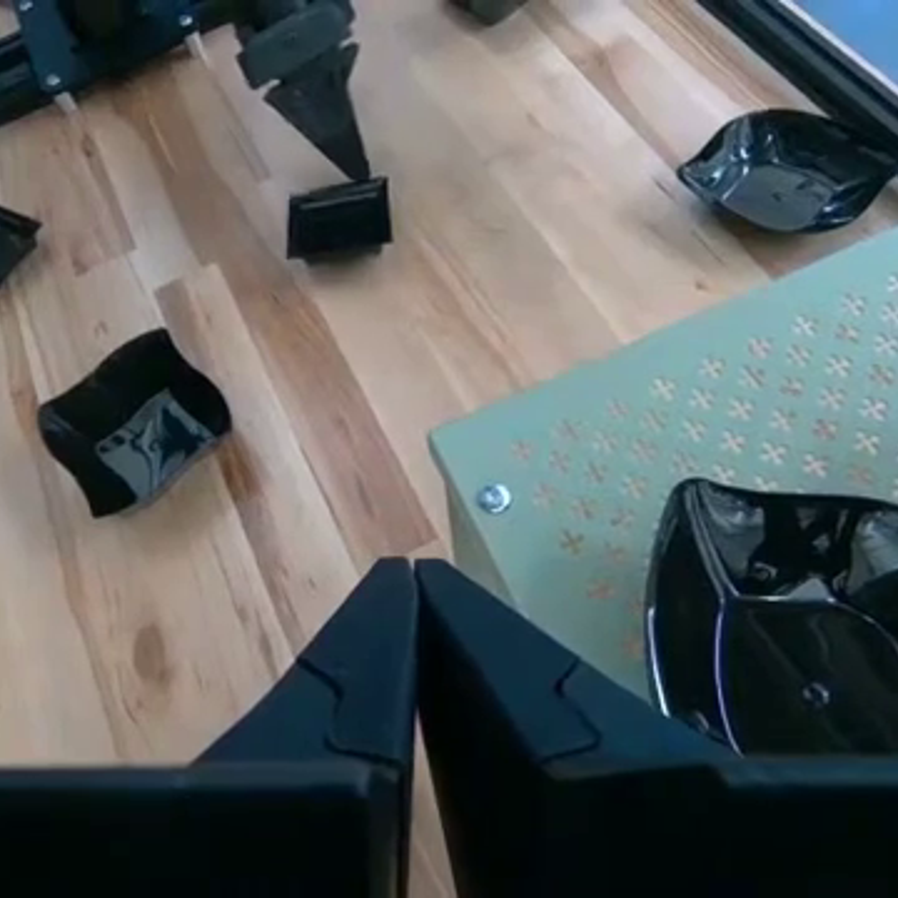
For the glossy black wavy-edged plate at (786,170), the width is 9 cm.
